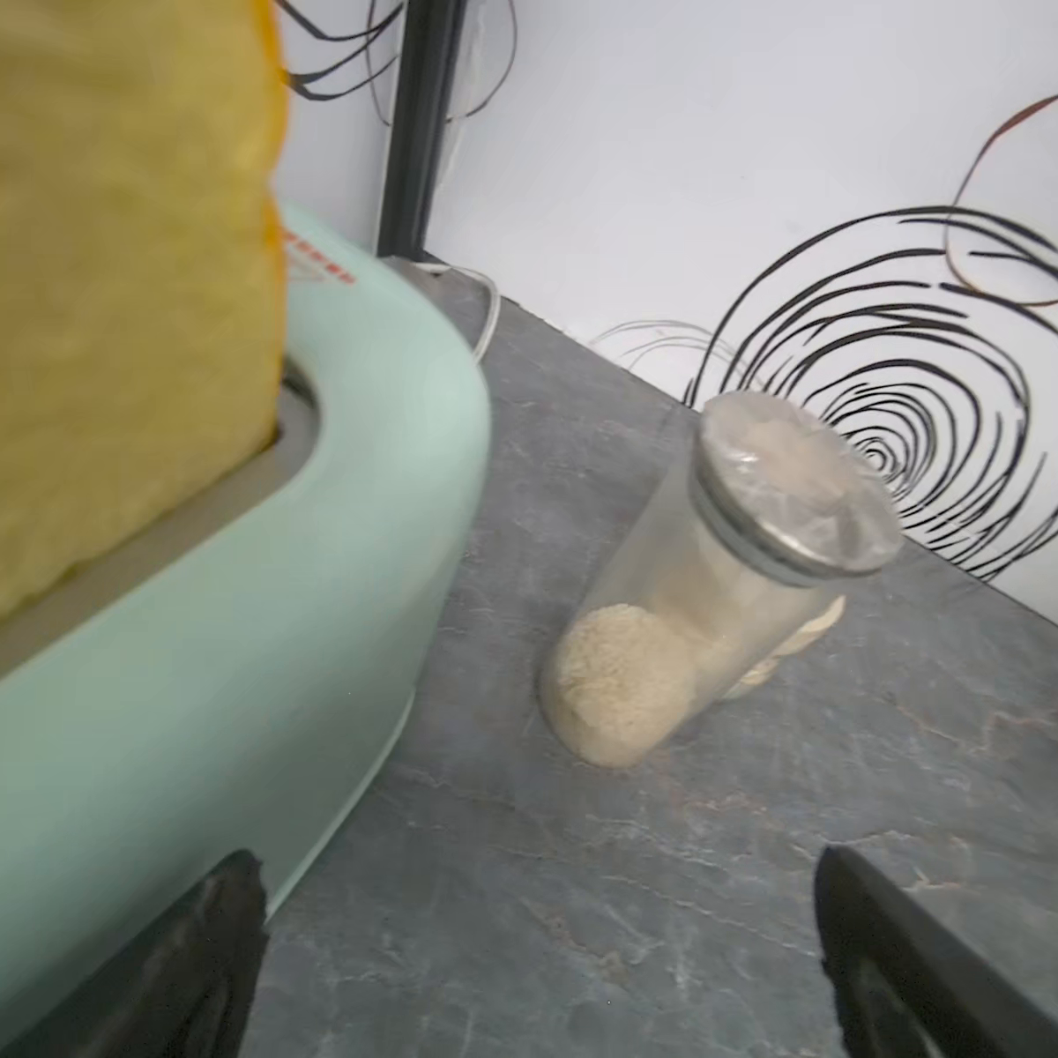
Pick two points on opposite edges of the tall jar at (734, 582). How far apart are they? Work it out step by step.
Real size: about 15.7 cm
Opposite edges: (616, 766), (832, 431)
Size in the image = sqrt((832 - 616)^2 + (766 - 431)^2) = 399 px
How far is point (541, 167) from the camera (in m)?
0.468
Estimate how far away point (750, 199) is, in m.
0.433
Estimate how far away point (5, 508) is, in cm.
6.3
